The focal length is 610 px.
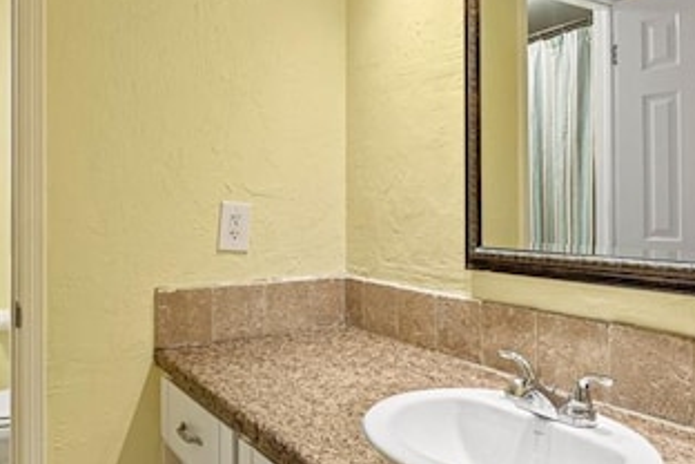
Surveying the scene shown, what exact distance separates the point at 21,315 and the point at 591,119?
130 centimetres

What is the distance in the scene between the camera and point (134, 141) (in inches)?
58.9

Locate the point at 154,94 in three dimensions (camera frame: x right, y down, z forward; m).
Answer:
(-0.48, -0.34, 1.51)

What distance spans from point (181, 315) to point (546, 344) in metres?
0.88

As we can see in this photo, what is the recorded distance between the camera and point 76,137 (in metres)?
1.43

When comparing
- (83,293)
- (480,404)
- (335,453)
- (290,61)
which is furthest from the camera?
(290,61)

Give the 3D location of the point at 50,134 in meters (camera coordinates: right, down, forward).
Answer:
(-0.68, -0.22, 1.40)

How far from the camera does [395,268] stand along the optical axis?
1647mm

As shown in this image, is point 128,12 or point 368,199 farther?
point 368,199

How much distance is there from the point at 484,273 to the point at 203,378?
654 millimetres

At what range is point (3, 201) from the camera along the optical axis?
2.79 metres

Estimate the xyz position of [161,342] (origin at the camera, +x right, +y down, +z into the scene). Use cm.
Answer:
(-46, 27, 154)

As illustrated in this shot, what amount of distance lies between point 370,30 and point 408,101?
274 mm

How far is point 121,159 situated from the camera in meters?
1.48

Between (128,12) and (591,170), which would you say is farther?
(128,12)

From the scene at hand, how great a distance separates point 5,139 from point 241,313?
6.05 ft

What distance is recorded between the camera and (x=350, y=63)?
1796 millimetres

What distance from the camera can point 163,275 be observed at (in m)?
1.55

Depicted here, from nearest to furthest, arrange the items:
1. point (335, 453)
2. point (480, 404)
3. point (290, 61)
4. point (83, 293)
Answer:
point (335, 453)
point (480, 404)
point (83, 293)
point (290, 61)

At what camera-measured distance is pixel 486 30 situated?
1373 millimetres

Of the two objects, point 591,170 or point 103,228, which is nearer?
point 591,170

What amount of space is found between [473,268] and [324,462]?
664 mm

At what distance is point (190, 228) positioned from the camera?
62.1 inches
